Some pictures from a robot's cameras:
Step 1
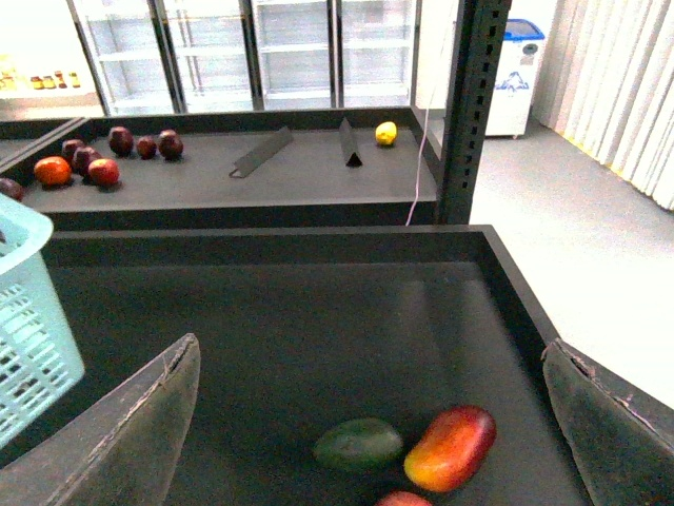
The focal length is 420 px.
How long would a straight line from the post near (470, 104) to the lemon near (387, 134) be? About 0.700 m.
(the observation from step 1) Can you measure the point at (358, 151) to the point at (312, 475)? About 1.051 m.
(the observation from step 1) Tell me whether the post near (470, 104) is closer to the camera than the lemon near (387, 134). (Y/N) Y.
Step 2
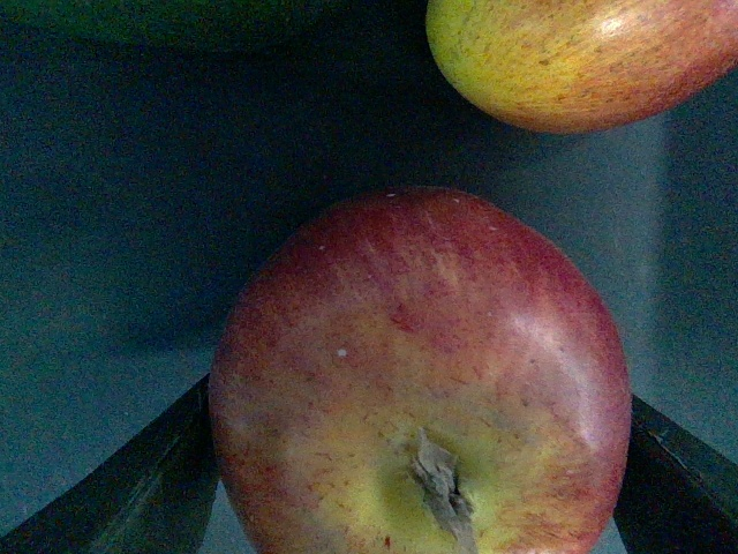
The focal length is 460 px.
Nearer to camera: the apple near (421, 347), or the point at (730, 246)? The apple near (421, 347).
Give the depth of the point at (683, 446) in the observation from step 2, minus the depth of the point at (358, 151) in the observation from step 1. -1.265 m.
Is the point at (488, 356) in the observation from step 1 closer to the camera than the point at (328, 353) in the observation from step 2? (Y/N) N.
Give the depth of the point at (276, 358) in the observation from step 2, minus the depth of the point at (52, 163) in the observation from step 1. -1.123 m.
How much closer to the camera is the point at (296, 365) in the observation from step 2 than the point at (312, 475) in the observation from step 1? 0.410 m.
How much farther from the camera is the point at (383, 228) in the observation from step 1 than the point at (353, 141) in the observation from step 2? 0.695 m.
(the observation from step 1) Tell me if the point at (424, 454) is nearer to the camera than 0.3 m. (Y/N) N.
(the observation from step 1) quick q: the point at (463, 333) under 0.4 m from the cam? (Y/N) N.
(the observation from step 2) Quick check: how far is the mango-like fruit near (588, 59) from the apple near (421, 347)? About 0.059 m.
